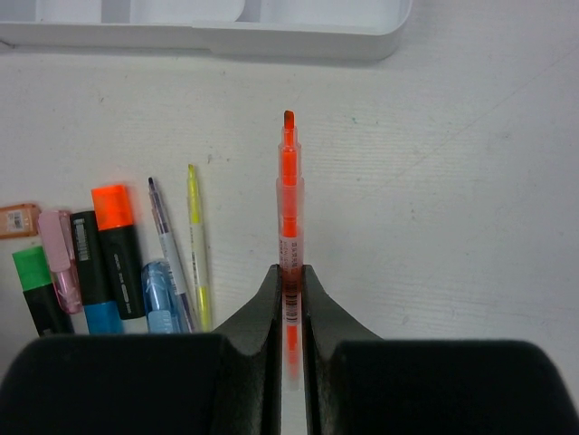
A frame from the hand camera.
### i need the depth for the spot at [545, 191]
0.242 meters.

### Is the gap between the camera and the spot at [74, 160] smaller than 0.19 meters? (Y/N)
N.

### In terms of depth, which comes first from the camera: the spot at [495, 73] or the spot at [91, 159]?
The spot at [495, 73].

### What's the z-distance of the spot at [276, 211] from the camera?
0.266 meters.

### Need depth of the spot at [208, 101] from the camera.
0.268 meters.

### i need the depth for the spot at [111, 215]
0.269 meters.

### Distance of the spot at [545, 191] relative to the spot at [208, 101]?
0.249 meters.

